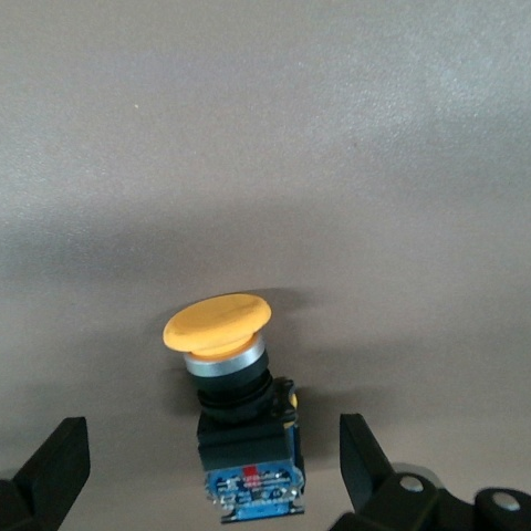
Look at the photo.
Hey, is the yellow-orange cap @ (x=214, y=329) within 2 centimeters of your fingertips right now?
no
